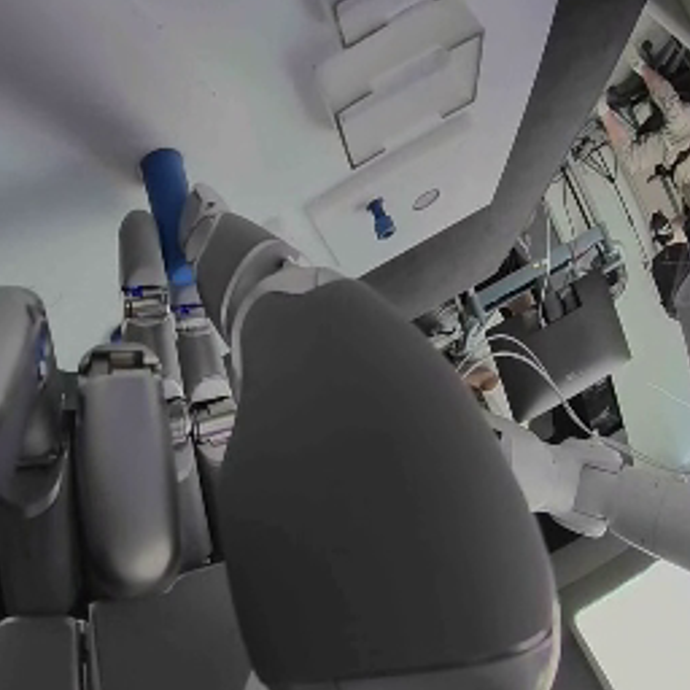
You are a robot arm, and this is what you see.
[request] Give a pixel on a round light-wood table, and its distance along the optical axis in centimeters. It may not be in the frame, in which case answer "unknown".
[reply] unknown
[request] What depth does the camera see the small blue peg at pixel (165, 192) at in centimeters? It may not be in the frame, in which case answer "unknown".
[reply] 11.6
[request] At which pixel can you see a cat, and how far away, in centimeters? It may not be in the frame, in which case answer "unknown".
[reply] unknown
